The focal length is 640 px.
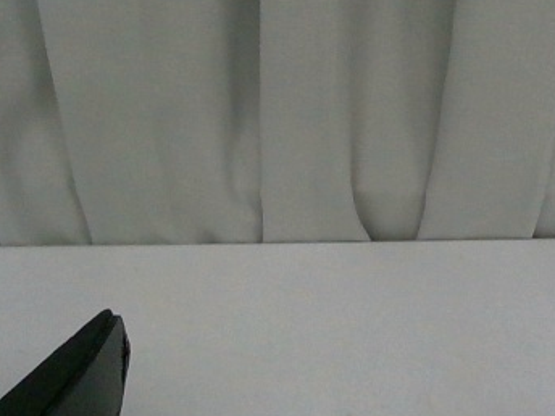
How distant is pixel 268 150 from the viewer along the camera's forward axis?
47.8cm

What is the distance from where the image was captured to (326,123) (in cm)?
45.7

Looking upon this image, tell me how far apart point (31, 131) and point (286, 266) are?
0.740 feet

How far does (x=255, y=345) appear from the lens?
0.465 m

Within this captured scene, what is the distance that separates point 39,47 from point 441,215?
33.4cm

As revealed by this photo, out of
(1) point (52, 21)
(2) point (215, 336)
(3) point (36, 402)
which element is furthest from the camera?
(2) point (215, 336)

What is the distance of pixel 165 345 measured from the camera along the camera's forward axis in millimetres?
469

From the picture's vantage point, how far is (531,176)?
1.597ft

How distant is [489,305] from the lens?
48.8 cm

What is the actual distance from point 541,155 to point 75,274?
380 millimetres

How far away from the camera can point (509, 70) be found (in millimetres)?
421

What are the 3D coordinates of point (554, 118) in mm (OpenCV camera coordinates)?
(197, -64, 445)

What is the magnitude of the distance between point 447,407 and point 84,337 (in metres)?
0.365

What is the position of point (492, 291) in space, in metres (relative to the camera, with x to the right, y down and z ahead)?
(0.169, 0.065, 0.501)

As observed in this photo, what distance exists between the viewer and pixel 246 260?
54.3 centimetres

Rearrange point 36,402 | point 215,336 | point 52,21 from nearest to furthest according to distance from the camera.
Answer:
point 36,402 < point 52,21 < point 215,336

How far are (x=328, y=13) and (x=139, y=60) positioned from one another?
0.129m

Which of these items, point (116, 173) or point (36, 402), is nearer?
point (36, 402)

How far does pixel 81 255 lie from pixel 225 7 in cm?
26.0

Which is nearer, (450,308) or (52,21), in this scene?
(52,21)

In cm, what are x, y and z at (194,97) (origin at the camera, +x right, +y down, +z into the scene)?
(-5.8, -7.9, 45.4)

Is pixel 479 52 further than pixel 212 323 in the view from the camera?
No

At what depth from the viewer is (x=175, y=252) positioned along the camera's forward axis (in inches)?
21.95
